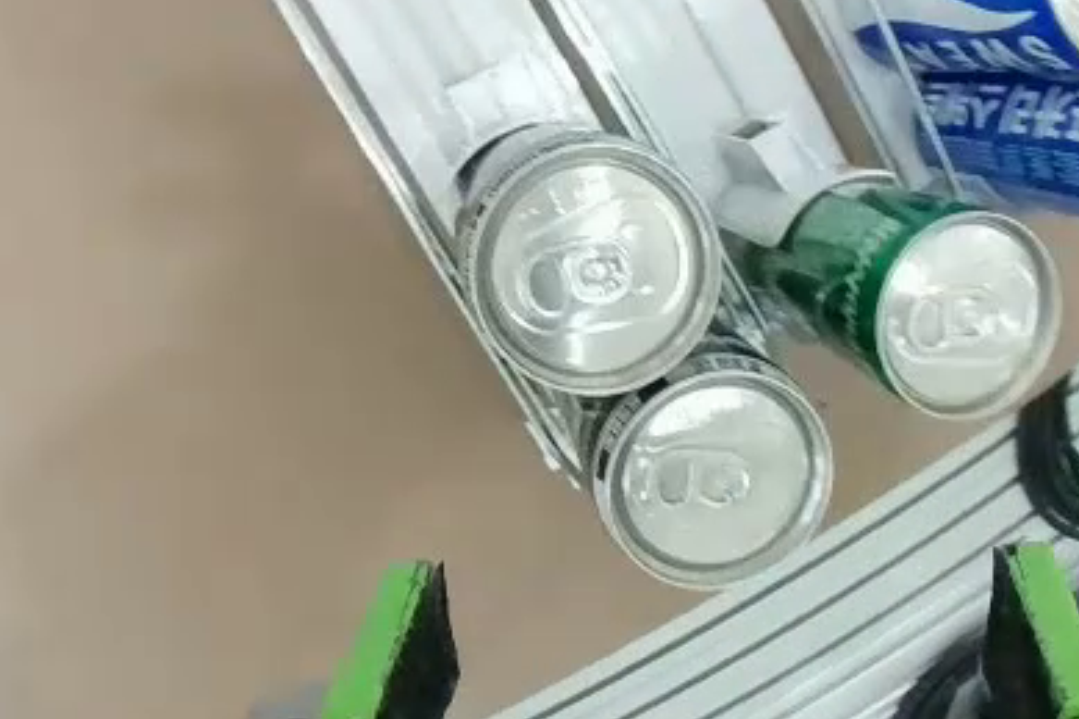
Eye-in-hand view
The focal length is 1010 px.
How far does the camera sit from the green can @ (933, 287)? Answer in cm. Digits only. 23
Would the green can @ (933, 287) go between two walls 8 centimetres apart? yes
